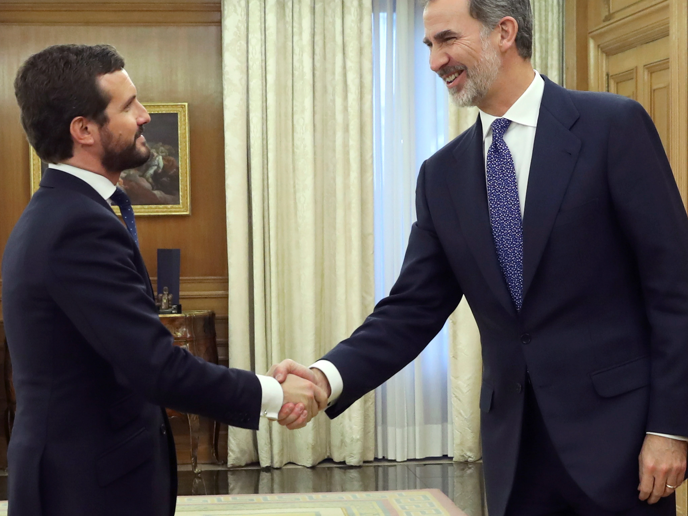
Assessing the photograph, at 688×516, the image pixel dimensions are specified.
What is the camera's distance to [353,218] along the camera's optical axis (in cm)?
583

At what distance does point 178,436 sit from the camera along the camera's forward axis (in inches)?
236

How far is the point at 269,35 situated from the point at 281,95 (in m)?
0.39

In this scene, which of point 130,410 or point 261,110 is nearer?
point 130,410

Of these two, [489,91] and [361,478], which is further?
[361,478]

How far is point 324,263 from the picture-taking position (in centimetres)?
591

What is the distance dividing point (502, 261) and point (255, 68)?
13.4ft

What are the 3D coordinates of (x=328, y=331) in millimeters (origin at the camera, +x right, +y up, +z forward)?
(-105, -497, 5950)

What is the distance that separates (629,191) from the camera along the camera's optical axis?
1778 mm

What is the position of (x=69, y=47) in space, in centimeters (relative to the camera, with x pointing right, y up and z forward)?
(-62, 48, 199)

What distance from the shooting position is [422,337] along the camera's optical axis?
240 centimetres

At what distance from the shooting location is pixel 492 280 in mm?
1906

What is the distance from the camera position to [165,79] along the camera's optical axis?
19.6 feet

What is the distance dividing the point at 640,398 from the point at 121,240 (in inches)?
45.2

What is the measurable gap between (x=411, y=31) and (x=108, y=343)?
4620 mm

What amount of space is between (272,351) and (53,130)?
393cm

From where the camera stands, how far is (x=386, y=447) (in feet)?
19.9

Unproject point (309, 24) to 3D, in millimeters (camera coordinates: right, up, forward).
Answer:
(-226, 1534, 5755)

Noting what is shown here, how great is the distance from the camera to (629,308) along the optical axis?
1832 mm

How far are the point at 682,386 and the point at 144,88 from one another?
16.1 ft

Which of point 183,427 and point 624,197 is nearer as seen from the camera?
point 624,197
